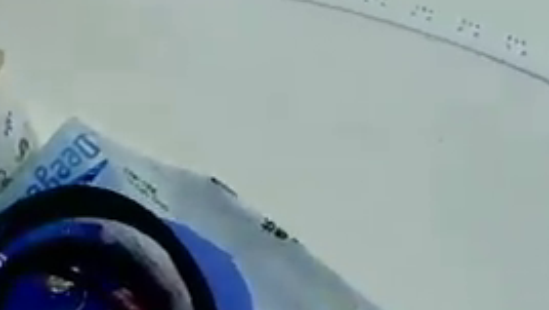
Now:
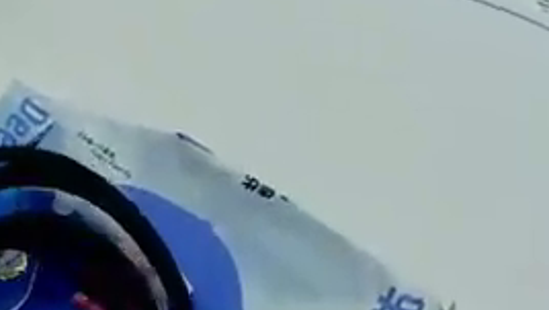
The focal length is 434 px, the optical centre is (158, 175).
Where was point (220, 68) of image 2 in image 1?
[253, 119]
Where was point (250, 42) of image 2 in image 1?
[282, 95]
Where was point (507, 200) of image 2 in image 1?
[494, 253]
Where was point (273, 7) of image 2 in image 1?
[305, 62]
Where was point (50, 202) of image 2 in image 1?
[97, 231]
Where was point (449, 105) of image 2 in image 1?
[453, 164]
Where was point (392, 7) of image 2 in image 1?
[414, 66]
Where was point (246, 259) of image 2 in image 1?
[260, 289]
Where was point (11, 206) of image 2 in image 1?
[61, 231]
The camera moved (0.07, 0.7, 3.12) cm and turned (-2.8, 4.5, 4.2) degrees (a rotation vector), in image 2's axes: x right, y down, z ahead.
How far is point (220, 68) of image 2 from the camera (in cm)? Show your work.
In image 1: (253, 119)
Lens distortion: small
With the camera's turn undone = (253, 119) rotated by (2.8, -4.5, -4.2) degrees = (213, 93)
Disparity in y = 93 - 68 = 25 px
Pixels from centre = 93 - 175 = -82 px
Depth = (focal length * move down - pixels from centre * move ahead) / disparity = (434 * 0.7 - (-82) * 3.12) / 25 = (303.8 - (-255.84)) / 25 = 559.64 / 25 = 22.4 cm
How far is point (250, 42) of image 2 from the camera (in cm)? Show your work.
In image 1: (282, 95)
Lens distortion: too large to triangulate
Depth ~ 23.0 cm
